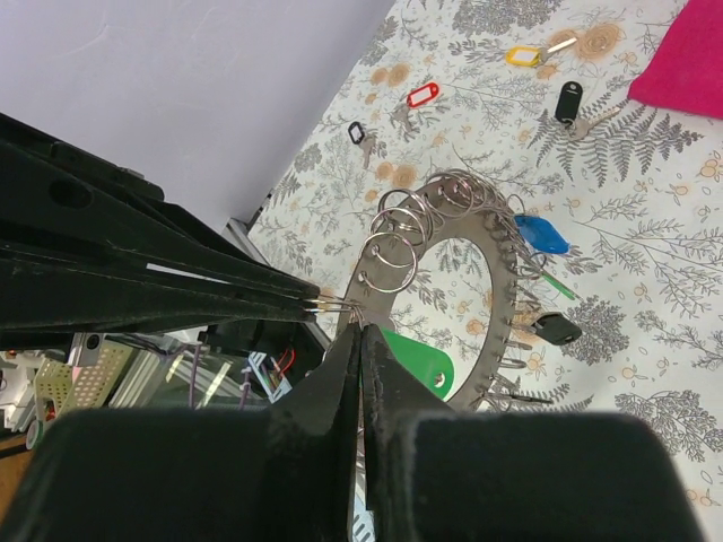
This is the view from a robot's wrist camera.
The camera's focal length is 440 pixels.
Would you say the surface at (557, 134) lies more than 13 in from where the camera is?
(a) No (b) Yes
(b) Yes

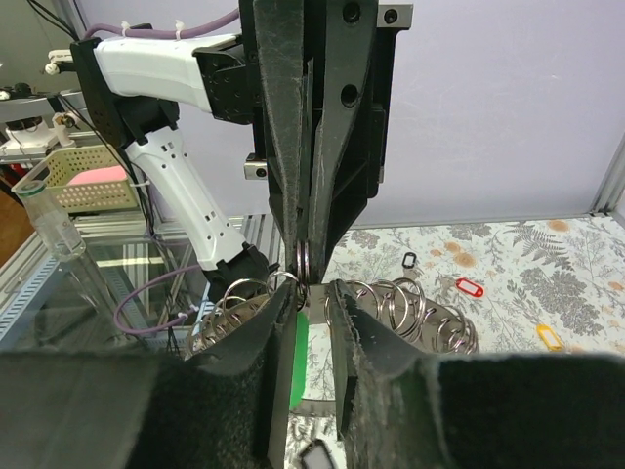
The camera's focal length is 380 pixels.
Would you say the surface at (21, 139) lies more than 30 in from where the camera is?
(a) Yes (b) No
(a) Yes

